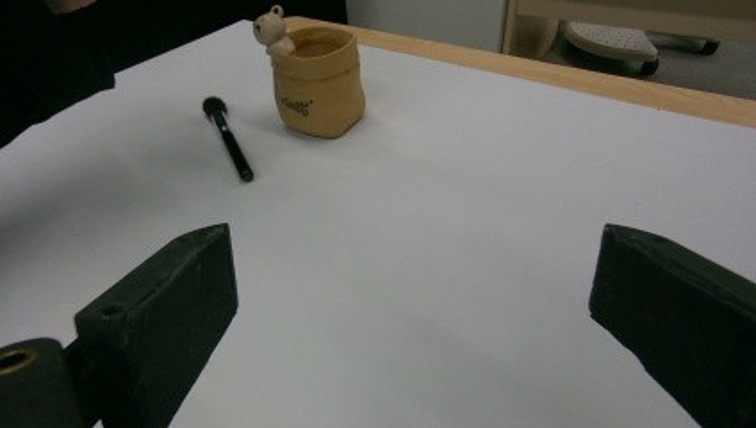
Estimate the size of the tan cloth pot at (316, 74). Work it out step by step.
Actual size ≈ 10.2 cm
Edges: (310, 29), (325, 135)
Size in pixels = √((325 - 310)² + (135 - 29)²) = 107 px
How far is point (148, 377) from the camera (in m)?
0.061
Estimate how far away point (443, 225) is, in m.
0.268
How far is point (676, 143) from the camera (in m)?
0.309
